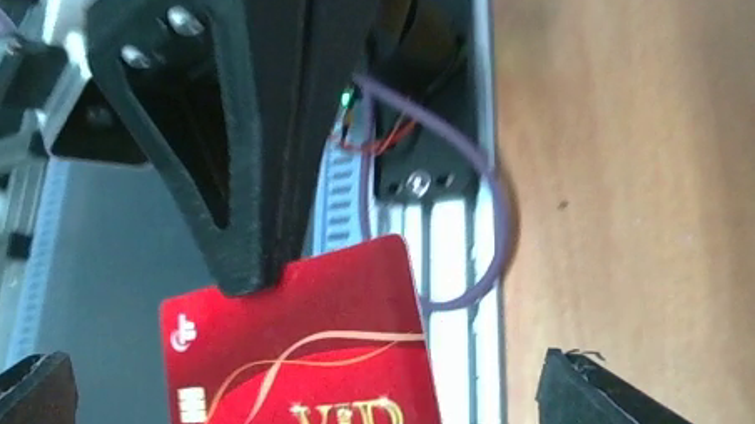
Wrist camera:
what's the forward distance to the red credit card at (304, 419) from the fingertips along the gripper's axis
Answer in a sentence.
Along the gripper's pointing direction, the red credit card at (304, 419) lies ahead of the fingertips by 2.3 cm.
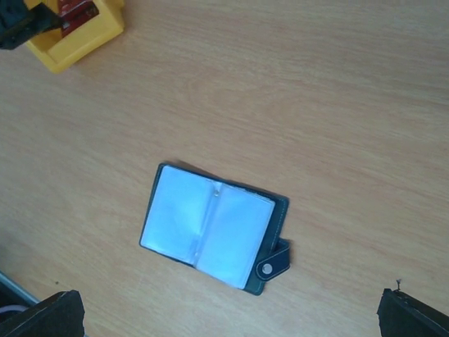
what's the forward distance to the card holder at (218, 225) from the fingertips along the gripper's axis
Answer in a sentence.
Along the gripper's pointing direction, the card holder at (218, 225) lies ahead of the fingertips by 22.2 cm.
